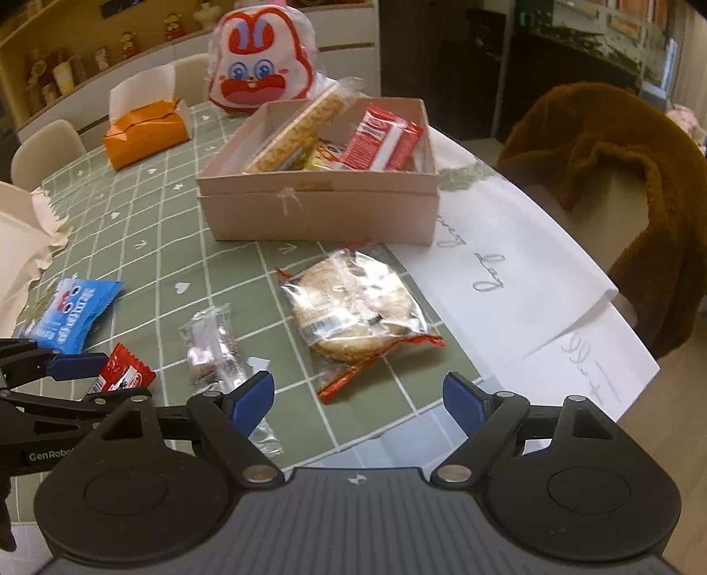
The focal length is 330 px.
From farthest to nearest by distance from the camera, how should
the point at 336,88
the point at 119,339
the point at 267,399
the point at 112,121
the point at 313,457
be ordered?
the point at 112,121 → the point at 336,88 → the point at 119,339 → the point at 313,457 → the point at 267,399

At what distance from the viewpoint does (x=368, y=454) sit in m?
0.169

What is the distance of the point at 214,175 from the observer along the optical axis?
26.3 cm

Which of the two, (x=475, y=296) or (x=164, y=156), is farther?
(x=164, y=156)

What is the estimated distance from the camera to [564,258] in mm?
245

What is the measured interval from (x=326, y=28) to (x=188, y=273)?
4.321 ft

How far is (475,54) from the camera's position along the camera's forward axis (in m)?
1.591

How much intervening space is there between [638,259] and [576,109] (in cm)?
31.8

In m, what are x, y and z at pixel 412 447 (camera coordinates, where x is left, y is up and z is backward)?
(-0.031, -0.083, -0.170)

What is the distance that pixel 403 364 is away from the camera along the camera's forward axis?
202 mm

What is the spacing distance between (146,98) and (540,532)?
25.76 inches

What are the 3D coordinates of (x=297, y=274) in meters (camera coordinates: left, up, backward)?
(0.046, 0.019, -0.250)

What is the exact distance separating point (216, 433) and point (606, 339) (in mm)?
261

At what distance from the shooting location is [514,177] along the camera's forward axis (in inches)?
23.25

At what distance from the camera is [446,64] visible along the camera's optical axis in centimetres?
178.6

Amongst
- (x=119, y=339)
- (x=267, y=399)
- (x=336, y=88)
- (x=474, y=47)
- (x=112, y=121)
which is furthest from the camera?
(x=474, y=47)

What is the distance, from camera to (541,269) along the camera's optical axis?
0.244m

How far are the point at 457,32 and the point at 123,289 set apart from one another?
8.458 feet

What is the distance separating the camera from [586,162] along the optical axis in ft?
1.427

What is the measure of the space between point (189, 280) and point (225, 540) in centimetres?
25.8

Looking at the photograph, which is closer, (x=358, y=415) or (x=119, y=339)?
(x=358, y=415)

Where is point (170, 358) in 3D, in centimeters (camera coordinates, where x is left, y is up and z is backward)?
(13.5, -4.3, -21.0)

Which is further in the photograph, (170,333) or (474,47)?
(474,47)
